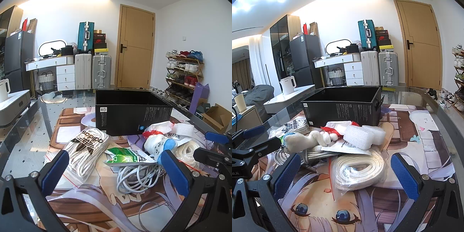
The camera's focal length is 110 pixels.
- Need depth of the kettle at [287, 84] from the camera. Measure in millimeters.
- 1219 millimetres.
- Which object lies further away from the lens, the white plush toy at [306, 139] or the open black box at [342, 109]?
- The open black box.
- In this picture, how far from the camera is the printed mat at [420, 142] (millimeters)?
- 179 millimetres.
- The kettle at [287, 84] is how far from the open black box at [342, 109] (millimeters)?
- 1316 millimetres.
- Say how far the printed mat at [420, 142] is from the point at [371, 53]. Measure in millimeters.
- 1864 millimetres.
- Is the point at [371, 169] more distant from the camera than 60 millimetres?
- Yes.
